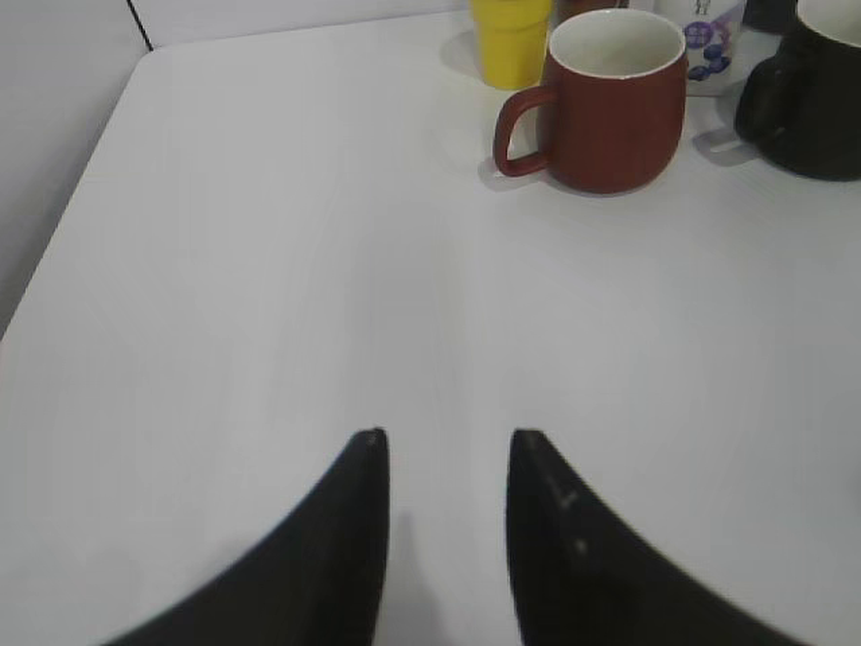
in gripper frame, up/down to the squat dark red ceramic cup? up by 4.9 cm
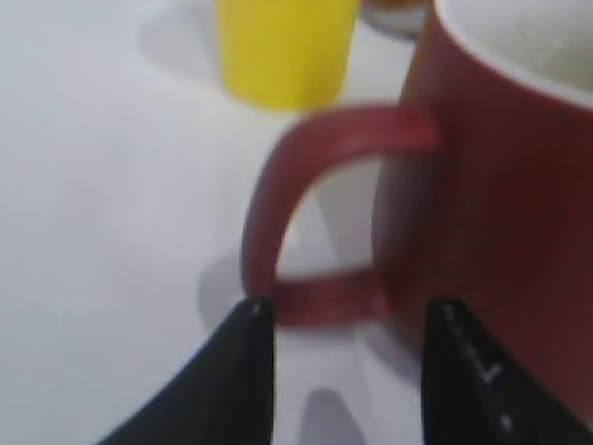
in gripper frame, up/down to the squat dark red ceramic cup? up by 2.9 cm
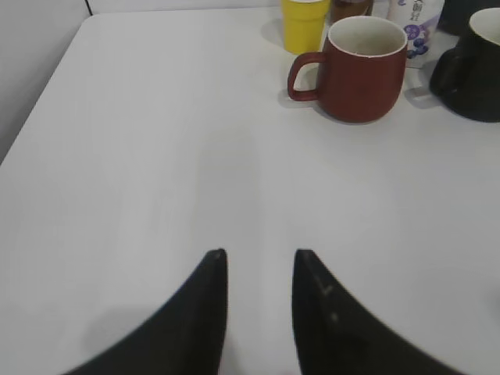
in gripper frame, up/down to the black mug located at (466, 76)? up by 2.8 cm
